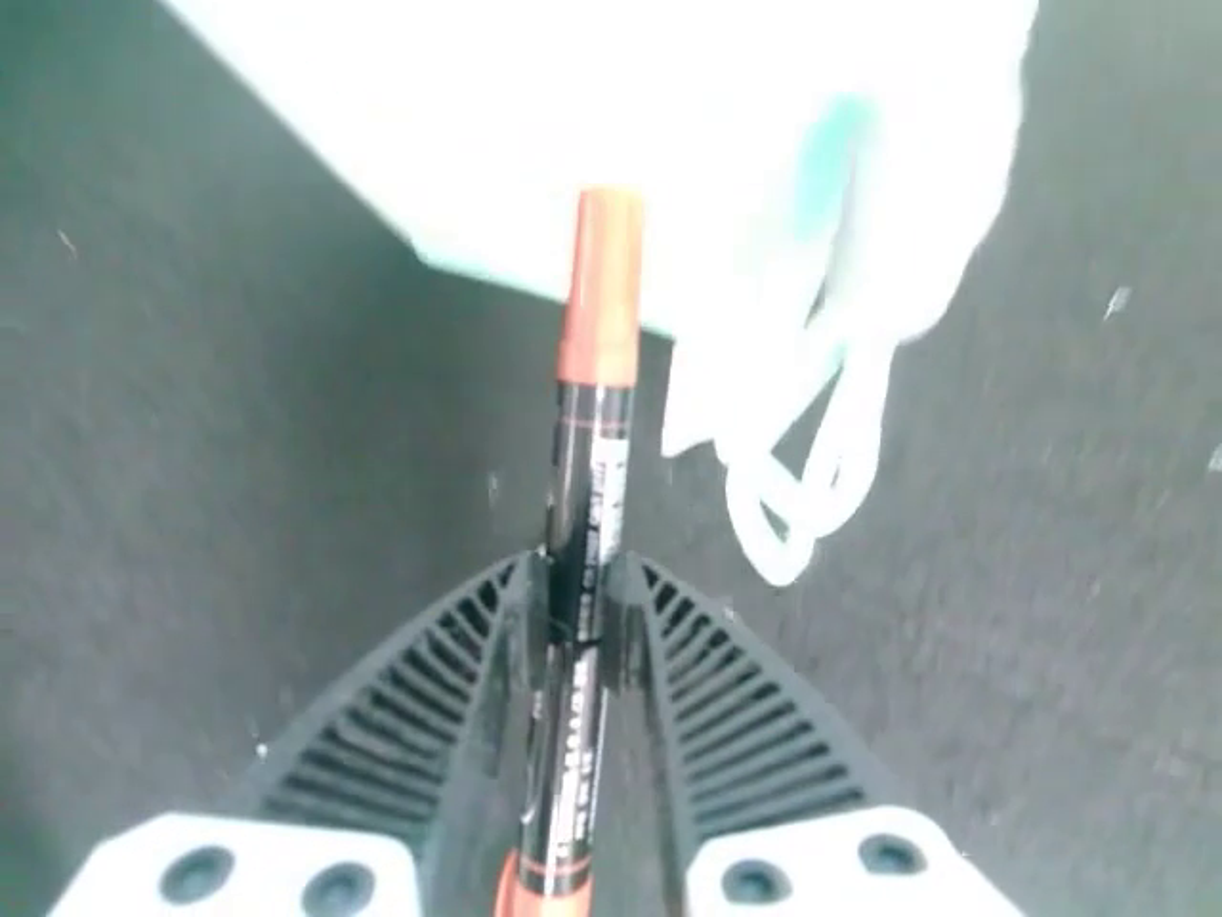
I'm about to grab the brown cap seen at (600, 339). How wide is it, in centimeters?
A grasp on the brown cap seen at (600, 339) requires a jaw opening of about 1.1cm.
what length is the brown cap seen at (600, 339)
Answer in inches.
Based on the photo, the length of the brown cap seen at (600, 339) is estimated at 1.2in.
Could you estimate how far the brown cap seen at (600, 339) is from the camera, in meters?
The camera sees the brown cap seen at (600, 339) at a depth of 0.140m.
